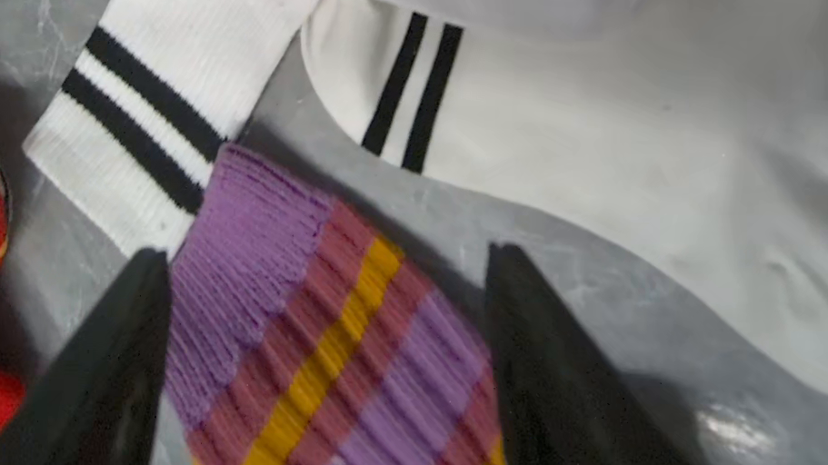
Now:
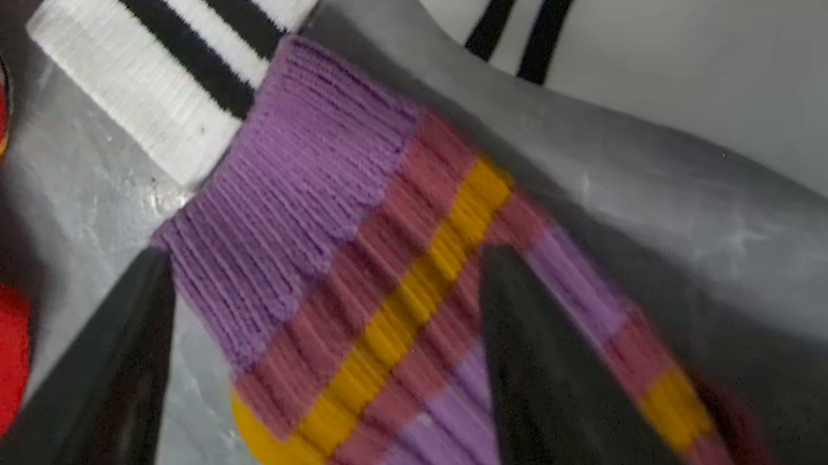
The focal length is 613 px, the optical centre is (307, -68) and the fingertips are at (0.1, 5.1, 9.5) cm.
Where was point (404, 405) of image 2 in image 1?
[320, 450]
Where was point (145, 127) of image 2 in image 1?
[118, 226]
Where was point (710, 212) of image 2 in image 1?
[555, 271]
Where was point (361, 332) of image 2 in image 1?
[285, 389]
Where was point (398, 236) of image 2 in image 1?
[316, 307]
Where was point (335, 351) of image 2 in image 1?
[264, 406]
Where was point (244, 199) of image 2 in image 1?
[197, 283]
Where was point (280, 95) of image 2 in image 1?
[220, 193]
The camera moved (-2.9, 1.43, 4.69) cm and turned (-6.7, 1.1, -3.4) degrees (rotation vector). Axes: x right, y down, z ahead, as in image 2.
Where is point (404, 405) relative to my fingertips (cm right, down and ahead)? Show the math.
In image 1: (320, 450)
Lens distortion: small
With the camera's turn undone = (320, 450) rotated by (6.7, -1.1, 3.4) degrees = (281, 337)
Disparity in x = 281 - 404 = -123 px
Pixels from centre = 281 - 307 = -26 px
Depth = (focal length × move right - pixels from centre × move ahead) / disparity = (613 × (-2.9) - (-26) × 4.69) / (-123) = (-1777.7 - (-121.94)) / (-123) = -1655.76 / (-123) = 13.5 cm
Right of the camera ≈ 2.1 cm
Down from the camera ≈ 9.8 cm
From the fingertips = (right, down, depth) - fingertips = (2.1, 9.8, 13.5) - (0.1, 5.1, 9.5) = (2.0, 4.7, 4.0) cm
Is that point where the fingertips would close? no
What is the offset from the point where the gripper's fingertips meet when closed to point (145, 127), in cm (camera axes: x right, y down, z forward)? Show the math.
In image 1: (118, 226)
Lens distortion: small
With the camera's turn undone = (118, 226) rotated by (6.7, -1.1, 3.4) degrees = (100, 132)
Disparity in x = 100 - 145 = -45 px
Pixels from centre = 100 - 307 = -207 px
Depth = (focal length × move right - pixels from centre × move ahead) / disparity = (613 × (-2.9) - (-207) × 4.69) / (-45) = (-1777.7 - (-970.83)) / (-45) = -806.87 / (-45) = 17.9 cm
Right of the camera ≈ -4.8 cm
Down from the camera ≈ 5.4 cm
From the fingertips = (right, down, depth) - fingertips = (-4.8, 5.4, 17.9) - (0.1, 5.1, 9.5) = (-4.9, 0.3, 8.4) cm
Is that point where the fingertips would close? no
